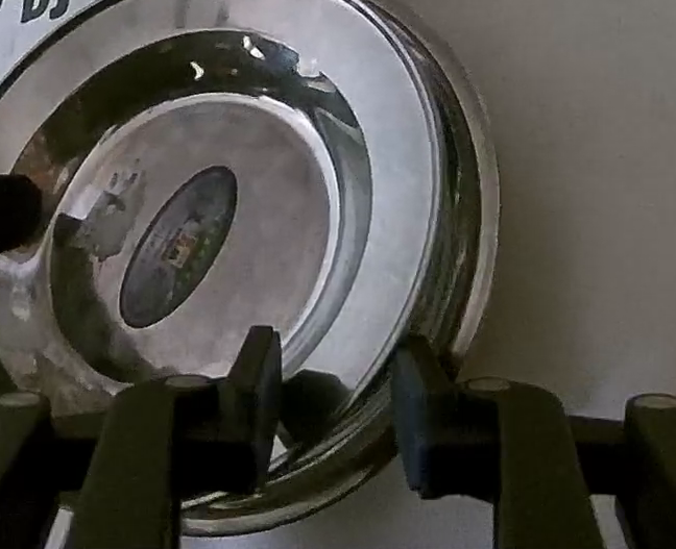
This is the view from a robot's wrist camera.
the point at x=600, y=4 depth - 8.3 inches.
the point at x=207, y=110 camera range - 8.0 inches.
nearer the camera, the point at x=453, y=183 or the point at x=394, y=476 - The point at x=453, y=183.
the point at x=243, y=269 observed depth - 7.5 inches.
